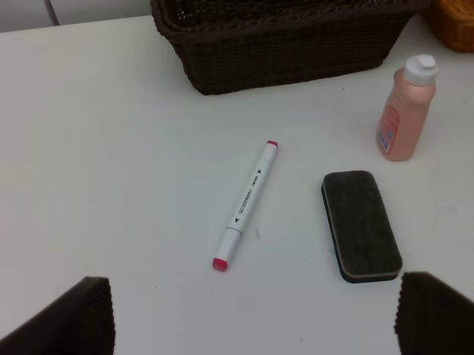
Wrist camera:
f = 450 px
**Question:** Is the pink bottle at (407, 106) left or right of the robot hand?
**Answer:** Right.

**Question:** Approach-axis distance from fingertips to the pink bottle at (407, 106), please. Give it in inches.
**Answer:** Approx. 12.4 in.

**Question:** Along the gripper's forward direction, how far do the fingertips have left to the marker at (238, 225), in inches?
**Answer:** Approx. 11.1 in.

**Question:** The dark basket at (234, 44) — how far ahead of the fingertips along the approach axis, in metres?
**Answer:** Approx. 0.401 m.

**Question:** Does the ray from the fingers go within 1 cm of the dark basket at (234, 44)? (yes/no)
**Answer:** No.

